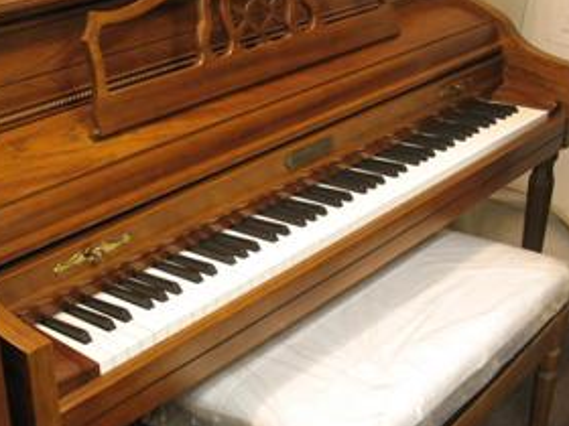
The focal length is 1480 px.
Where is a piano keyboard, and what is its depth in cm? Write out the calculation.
Pixel: (279, 236)
Endpoints: (68, 345), (543, 110)
Size in pixels = √((543 − 68)² + (345 − 110)²) = 530 px
Physical size ≈ 98.8 cm
Distance from the camera = focal length × physical size ÷ size in pixels = 1480 × 98.8 ÷ 530 = 275.9 cm
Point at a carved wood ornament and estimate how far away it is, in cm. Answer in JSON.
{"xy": [250, 33], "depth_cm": 302.6}
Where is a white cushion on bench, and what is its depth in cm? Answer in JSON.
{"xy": [376, 366], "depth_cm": 277.9}
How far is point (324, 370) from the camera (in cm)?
276.1
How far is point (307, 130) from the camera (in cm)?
297.1
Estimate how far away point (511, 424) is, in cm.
373.9
